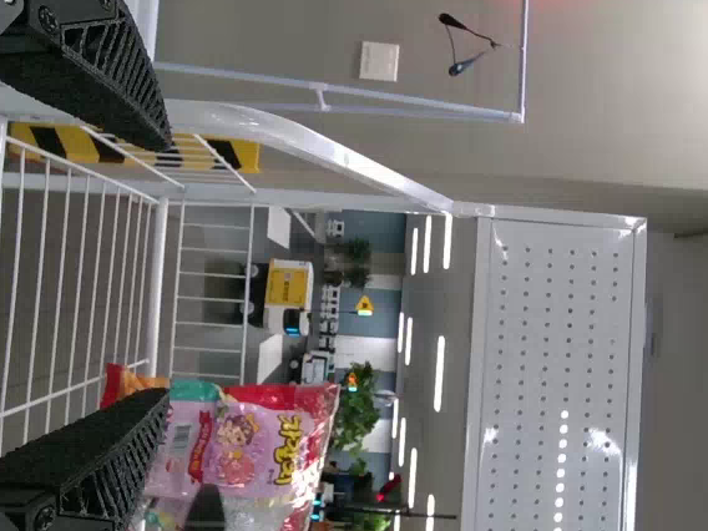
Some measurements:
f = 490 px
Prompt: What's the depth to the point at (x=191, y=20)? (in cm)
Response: 159.6 cm

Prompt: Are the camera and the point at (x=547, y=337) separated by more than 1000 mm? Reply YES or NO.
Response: NO

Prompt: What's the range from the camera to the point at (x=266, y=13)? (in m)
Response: 1.594 m

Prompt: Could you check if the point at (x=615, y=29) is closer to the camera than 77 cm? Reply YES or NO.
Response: NO

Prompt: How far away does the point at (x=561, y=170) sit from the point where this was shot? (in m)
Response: 1.556 m

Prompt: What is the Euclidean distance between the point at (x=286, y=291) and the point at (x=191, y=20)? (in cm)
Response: 343.4 cm

